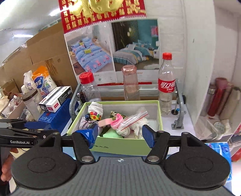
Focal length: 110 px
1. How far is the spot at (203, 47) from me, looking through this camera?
23.7 cm.
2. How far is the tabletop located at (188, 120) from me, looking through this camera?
37.4 cm.
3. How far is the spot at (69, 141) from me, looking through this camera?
8.1 cm.
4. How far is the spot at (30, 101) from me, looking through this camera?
38.7 cm.
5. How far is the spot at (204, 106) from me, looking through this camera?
48.0 cm.
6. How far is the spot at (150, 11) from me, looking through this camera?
32.0 cm.
